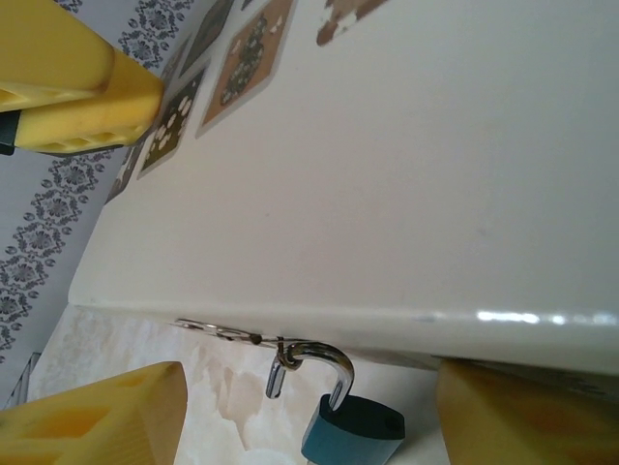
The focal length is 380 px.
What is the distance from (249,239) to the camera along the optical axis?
6.6 centimetres

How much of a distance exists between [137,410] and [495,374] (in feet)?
0.236

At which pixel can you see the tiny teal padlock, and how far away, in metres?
(354, 434), 0.101 metres

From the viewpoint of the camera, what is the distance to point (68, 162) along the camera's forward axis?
0.616 metres

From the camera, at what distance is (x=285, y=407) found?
6.24 inches

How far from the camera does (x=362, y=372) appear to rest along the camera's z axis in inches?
5.40

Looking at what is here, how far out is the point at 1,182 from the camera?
1.889 ft

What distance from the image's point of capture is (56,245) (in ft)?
2.073

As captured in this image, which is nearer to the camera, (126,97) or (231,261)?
(231,261)

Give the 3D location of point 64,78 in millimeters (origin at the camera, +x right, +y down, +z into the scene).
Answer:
(-69, -44, 105)

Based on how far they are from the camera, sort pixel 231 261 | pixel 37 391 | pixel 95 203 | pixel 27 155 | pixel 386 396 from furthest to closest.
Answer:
1. pixel 95 203
2. pixel 27 155
3. pixel 37 391
4. pixel 386 396
5. pixel 231 261

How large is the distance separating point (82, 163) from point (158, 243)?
638mm

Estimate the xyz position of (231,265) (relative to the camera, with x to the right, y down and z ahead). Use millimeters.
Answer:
(-14, 5, 68)

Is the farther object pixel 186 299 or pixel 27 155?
pixel 27 155

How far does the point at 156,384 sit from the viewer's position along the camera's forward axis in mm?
77

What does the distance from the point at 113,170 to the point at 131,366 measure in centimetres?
45.9

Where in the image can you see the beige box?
(388, 173)

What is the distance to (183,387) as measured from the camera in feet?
0.302

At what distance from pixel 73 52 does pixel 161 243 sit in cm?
6.1
